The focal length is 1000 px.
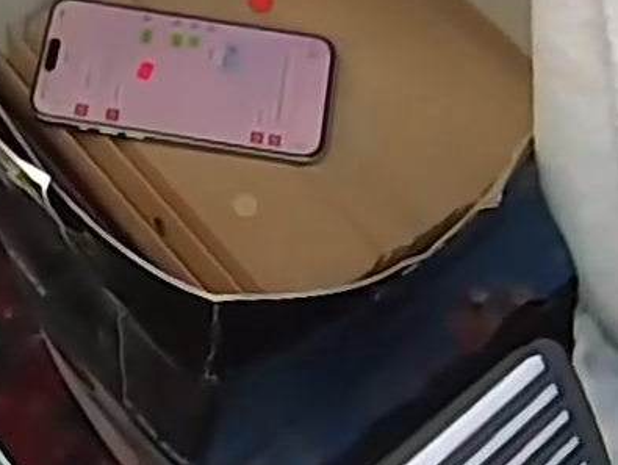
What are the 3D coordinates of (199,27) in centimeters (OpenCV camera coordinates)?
(-6.0, -11.2, 54.8)

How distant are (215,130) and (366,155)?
0.283 feet

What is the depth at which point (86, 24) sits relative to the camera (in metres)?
0.538

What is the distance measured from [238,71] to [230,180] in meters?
0.061

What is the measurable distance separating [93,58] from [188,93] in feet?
0.180

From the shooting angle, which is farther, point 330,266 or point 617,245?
point 330,266

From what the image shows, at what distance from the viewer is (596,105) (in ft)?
1.190

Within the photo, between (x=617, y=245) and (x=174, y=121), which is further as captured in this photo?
(x=174, y=121)

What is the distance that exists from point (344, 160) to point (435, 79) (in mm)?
72

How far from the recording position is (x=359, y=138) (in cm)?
55.9

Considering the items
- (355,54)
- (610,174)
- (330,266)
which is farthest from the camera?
(355,54)

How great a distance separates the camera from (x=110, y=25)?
1.773 feet

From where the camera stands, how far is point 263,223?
524 millimetres

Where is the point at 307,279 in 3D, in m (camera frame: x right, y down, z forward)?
(-0.001, 0.024, 0.514)

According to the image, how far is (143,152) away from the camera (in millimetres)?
528

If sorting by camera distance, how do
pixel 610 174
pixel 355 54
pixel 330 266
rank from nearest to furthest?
pixel 610 174 < pixel 330 266 < pixel 355 54

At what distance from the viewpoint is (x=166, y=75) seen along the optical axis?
53.4cm

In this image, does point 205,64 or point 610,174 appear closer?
point 610,174

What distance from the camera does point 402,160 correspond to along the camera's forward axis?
55.6cm

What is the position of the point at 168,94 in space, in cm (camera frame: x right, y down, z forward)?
(-7.5, -7.3, 53.0)

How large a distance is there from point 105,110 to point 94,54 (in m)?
0.035

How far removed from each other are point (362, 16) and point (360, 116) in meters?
0.060

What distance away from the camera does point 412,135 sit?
1.845ft
